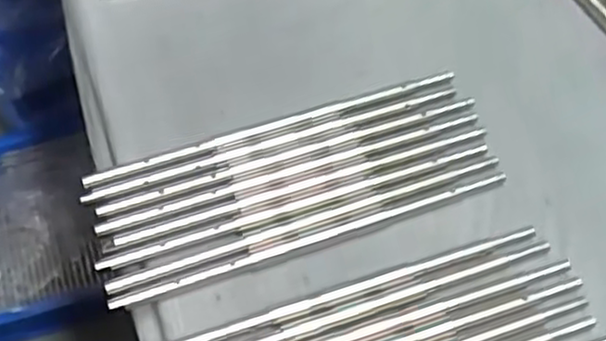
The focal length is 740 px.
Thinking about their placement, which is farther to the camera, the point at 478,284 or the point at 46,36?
the point at 46,36

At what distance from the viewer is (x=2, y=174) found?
1.124 metres

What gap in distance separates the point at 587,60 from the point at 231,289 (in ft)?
0.789

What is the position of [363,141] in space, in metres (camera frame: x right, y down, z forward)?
(0.033, -0.016, 0.403)

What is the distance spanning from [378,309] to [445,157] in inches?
3.73

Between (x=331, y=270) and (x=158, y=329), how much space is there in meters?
0.091

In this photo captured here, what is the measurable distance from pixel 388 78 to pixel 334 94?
33 mm

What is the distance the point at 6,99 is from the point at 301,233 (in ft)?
2.837

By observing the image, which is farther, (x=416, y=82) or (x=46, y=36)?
(x=46, y=36)

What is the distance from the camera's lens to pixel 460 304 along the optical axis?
1.182ft

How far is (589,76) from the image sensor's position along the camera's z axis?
0.428m

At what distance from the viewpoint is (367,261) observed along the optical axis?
1.214 ft

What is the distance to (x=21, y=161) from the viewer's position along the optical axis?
1107mm

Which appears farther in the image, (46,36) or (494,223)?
(46,36)

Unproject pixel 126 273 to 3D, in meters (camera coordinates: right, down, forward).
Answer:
(-0.088, 0.051, 0.360)

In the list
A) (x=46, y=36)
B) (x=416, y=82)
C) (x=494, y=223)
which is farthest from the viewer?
(x=46, y=36)

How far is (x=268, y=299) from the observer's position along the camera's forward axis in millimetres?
358

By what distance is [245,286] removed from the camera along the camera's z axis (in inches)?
14.22

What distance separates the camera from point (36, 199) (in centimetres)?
102.3

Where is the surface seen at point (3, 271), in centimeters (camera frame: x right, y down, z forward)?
(-42.3, 14.2, 100.7)

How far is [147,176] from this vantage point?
1.268 ft

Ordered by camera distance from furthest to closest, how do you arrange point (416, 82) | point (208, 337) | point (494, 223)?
1. point (416, 82)
2. point (494, 223)
3. point (208, 337)

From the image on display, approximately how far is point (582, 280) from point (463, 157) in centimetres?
8.5
